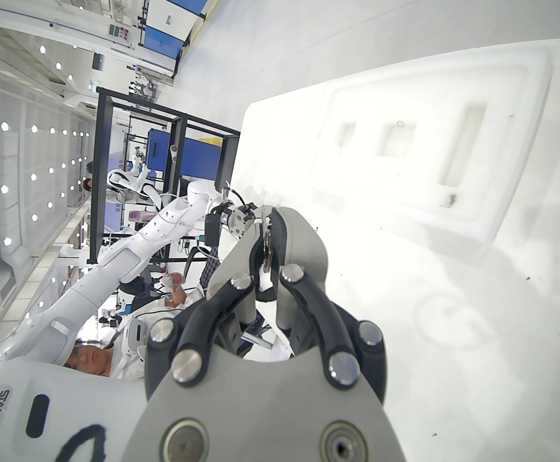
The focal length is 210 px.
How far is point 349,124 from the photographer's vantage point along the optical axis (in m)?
0.36

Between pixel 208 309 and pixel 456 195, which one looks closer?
pixel 208 309

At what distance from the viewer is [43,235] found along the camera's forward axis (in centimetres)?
430.7

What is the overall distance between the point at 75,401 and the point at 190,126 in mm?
1294

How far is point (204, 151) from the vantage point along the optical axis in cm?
212.8

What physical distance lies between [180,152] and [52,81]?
241.09 inches

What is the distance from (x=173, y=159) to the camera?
3.492 ft

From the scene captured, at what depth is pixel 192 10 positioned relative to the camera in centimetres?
327.3

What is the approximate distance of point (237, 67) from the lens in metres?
2.22

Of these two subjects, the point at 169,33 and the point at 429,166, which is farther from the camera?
the point at 169,33

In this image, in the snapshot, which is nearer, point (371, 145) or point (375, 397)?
point (375, 397)

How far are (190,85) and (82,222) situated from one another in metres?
4.20

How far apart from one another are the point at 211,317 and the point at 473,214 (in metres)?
0.28

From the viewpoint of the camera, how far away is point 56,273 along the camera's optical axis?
417.0cm

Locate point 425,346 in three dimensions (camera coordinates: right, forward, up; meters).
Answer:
(0.211, 0.269, -0.169)

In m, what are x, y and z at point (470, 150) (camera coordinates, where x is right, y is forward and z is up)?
(0.228, 0.221, 0.083)

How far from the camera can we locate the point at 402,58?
868mm
